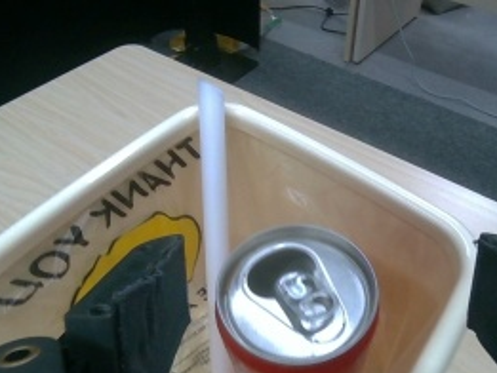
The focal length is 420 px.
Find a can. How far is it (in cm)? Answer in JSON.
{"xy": [298, 284], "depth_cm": 14.2}
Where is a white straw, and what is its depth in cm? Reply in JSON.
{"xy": [212, 98], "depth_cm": 19.7}
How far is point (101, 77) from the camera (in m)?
0.487
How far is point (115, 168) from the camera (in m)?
0.182
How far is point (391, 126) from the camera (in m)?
1.420
